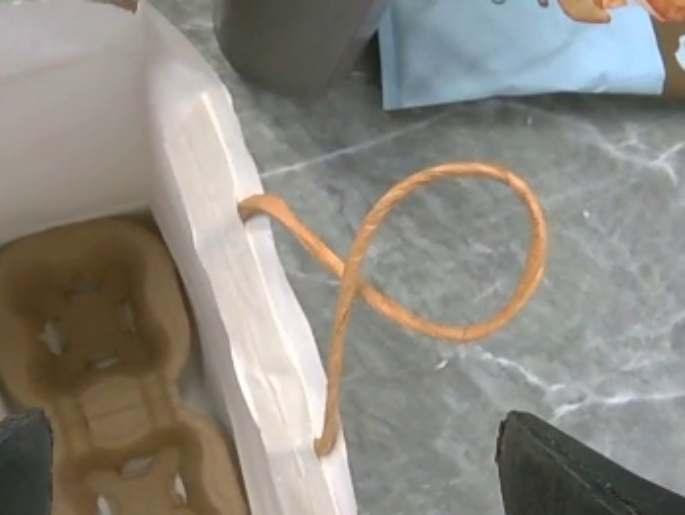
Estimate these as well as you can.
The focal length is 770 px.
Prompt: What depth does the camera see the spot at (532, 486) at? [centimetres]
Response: Depth: 12.8 cm.

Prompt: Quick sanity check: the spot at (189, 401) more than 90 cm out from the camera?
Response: nope

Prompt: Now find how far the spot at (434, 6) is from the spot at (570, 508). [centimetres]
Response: 46.6 cm

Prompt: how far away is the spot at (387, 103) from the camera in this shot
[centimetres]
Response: I'd say 52.0 cm.

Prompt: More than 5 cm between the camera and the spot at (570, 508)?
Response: yep

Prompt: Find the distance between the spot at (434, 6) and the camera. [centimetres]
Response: Looks like 53.0 cm.

